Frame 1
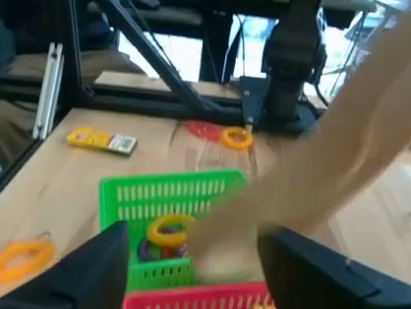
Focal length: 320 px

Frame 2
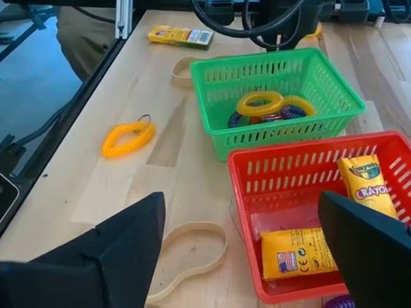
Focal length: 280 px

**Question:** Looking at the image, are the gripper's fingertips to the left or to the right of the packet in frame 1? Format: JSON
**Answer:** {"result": "right"}

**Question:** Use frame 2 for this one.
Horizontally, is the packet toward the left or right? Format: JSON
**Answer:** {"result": "right"}

